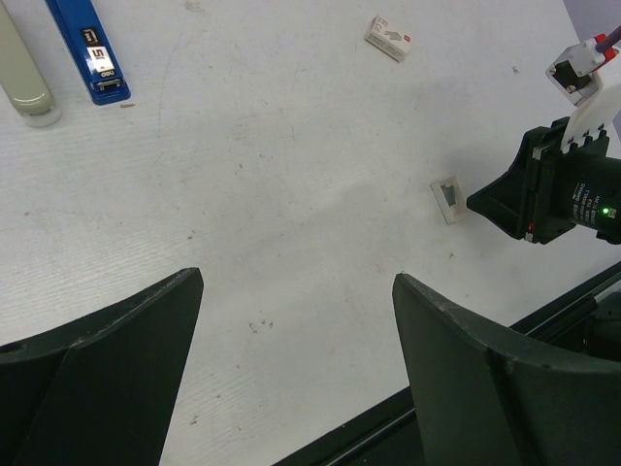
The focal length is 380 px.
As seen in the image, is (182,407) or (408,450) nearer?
(182,407)

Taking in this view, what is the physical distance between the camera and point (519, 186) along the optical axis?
34.4 cm

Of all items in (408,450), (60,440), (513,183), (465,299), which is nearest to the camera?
(60,440)

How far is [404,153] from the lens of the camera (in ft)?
1.460

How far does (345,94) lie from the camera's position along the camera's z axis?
16.92 inches

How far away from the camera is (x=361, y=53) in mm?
448

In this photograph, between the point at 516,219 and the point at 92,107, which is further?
the point at 516,219

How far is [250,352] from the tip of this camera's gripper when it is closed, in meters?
0.216

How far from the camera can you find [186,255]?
0.337m

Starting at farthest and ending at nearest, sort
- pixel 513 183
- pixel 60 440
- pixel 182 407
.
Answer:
pixel 513 183 > pixel 182 407 > pixel 60 440

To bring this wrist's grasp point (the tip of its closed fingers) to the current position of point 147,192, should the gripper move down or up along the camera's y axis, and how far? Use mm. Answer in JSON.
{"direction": "up", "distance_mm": 56}

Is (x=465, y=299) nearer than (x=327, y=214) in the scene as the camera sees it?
No

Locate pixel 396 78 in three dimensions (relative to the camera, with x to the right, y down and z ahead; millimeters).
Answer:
(107, -193, 461)

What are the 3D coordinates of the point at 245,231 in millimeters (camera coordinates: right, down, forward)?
(-59, -5, 360)

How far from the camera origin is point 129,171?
0.331 metres

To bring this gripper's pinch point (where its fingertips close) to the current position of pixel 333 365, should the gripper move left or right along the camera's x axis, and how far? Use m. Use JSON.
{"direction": "right", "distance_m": 0.029}

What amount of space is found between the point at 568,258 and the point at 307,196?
1.271ft

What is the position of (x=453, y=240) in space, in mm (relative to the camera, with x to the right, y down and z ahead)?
(171, 3, 450)

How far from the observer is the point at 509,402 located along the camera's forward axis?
0.063 m

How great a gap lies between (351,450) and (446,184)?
0.310 metres

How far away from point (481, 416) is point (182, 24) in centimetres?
41.7

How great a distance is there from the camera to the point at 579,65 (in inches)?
10.39

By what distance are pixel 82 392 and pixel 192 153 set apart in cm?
30.7

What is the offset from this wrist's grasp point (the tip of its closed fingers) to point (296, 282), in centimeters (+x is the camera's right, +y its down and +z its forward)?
(-0.7, 2.7, 22.0)

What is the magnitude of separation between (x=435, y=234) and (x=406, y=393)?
178 millimetres

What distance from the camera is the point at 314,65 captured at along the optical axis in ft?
1.381

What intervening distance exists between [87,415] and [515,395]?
0.261ft
